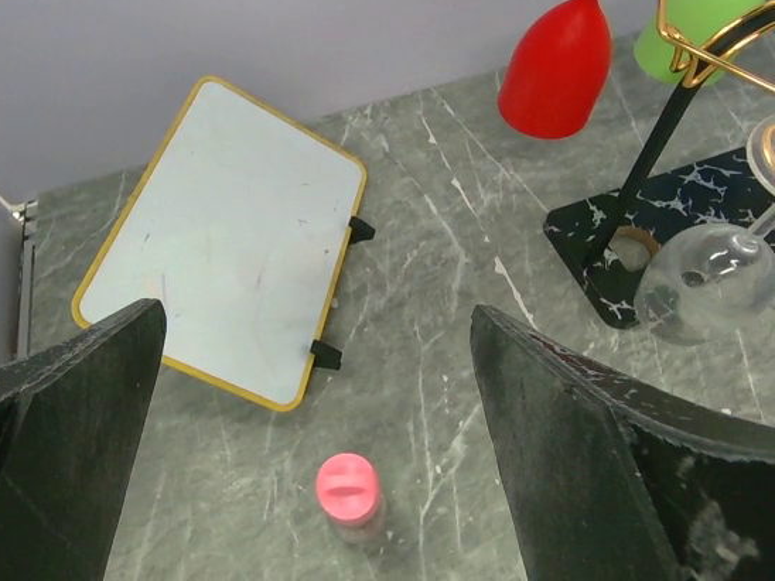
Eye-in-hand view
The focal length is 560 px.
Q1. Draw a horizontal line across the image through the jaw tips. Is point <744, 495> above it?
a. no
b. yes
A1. a.

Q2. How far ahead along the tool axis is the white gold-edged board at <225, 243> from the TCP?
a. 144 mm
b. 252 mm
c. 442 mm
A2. b.

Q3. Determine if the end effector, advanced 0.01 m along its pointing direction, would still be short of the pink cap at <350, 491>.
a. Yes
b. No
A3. a.

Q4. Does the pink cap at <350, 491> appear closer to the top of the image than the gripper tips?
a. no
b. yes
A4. a.

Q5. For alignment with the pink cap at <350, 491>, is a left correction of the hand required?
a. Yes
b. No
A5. b.

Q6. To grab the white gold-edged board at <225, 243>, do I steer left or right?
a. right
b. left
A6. b.

